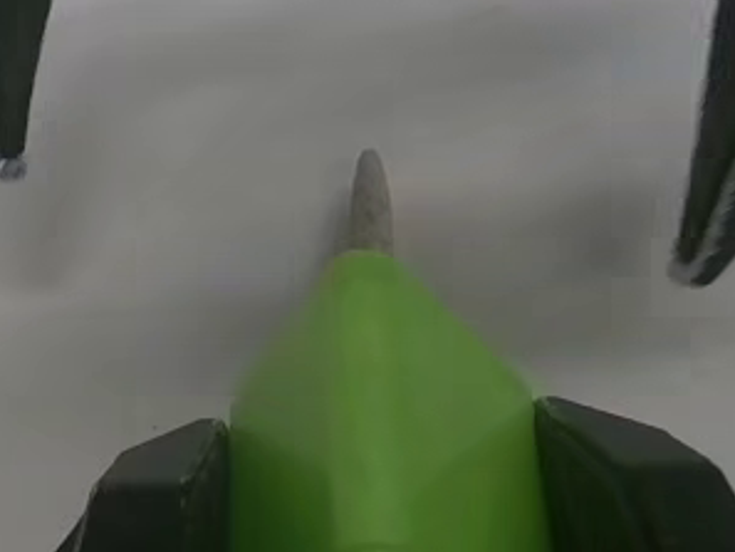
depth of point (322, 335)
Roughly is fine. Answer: 9 cm
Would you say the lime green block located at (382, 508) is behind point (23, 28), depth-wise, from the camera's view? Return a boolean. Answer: false
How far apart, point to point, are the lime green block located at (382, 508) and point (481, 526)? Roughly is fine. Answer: 1 cm
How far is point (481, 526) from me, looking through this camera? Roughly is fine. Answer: 8 cm
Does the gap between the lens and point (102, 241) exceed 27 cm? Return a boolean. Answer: false
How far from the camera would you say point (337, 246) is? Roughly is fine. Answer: 12 cm
